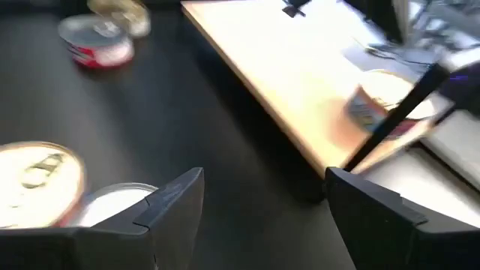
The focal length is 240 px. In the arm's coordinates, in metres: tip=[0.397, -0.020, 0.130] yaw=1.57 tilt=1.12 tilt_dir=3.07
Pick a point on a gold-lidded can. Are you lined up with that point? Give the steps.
Gold-lidded can: at (34, 176)
Spot straight below the gripper: (230, 267)
Error right in the picture ≈ -0.161 m
Error up in the picture ≈ 0.043 m
Picture right, in the arm's axes = (cos(yaw), sin(yaw)) = (cos(1.57), sin(1.57)) = (0.001, 1.000)
Picture up, in the arm's axes = (-sin(yaw), cos(yaw)) = (-1.000, 0.001)
Move = error right × picture right + error up × picture up = -0.161 × (0.001, 1.000) + 0.043 × (-1.000, 0.001) = (-0.043, -0.161) m
New position = tip + move = (0.397, -0.020) + (-0.043, -0.161) = (0.354, -0.181) m
Length of the move = √((-0.043)² + (-0.161)²) = 0.167 m
Lined up (within 0.02 m)? 0.167 ≥ 0.02, so no
